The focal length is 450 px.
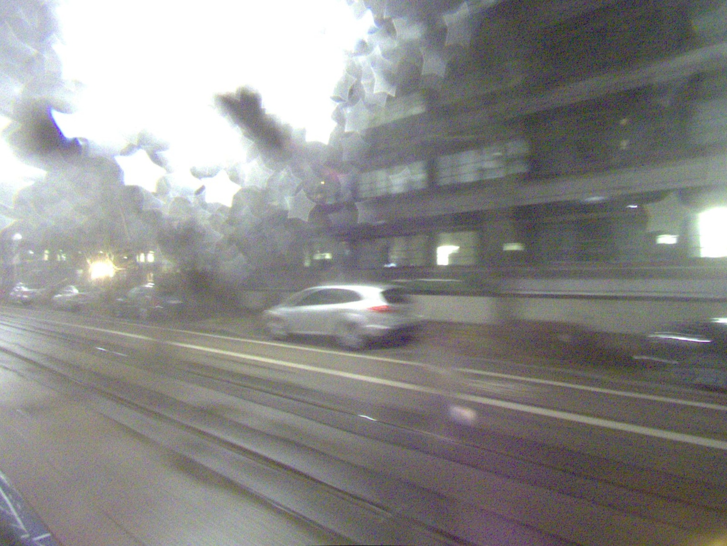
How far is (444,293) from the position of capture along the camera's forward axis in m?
14.5

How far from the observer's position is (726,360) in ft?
20.1

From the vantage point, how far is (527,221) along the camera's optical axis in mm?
20438

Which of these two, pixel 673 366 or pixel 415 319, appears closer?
pixel 673 366

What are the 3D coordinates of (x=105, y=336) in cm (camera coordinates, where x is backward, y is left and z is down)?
(-1236, 702, 168)

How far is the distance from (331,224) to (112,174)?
13211 millimetres

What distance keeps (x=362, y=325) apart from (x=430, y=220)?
1609 centimetres

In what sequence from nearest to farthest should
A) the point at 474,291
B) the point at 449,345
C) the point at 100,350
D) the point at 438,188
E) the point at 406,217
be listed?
1. the point at 449,345
2. the point at 100,350
3. the point at 474,291
4. the point at 438,188
5. the point at 406,217

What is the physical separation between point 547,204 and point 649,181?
398 centimetres

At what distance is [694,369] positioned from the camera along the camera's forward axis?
6554mm

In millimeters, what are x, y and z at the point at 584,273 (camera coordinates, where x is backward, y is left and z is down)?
(-19983, -9728, 36)

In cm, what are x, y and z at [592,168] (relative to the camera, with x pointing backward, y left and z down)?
(-1897, -959, -427)

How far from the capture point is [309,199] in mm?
34251

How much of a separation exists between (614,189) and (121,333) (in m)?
19.4

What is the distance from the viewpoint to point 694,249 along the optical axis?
17.5 metres

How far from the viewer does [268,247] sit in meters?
34.9

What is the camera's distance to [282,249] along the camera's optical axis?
34430 millimetres

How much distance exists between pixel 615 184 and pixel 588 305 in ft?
32.8

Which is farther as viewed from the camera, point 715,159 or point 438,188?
point 438,188

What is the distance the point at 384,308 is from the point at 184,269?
39.1m

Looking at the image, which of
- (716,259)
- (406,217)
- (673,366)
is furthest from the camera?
(406,217)

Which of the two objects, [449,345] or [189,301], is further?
[189,301]

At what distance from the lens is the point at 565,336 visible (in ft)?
25.8
